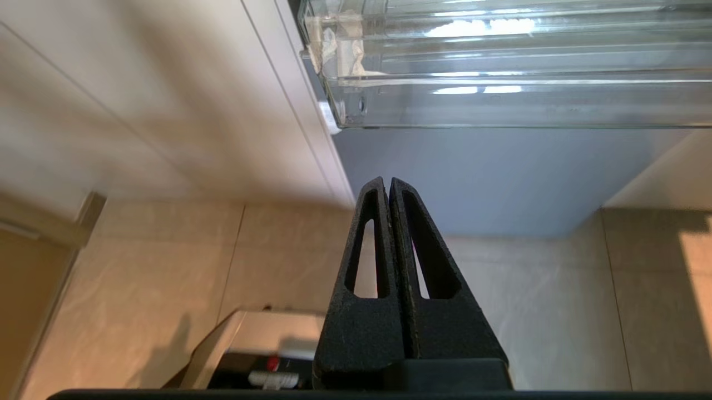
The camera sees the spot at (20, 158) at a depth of 45 in.
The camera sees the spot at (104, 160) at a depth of 45 in.
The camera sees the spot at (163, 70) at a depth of 28 in.
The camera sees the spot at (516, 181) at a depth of 32 in.
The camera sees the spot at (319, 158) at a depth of 38 in.
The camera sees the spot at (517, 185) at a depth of 32 in.
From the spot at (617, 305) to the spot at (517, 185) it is 22 in.
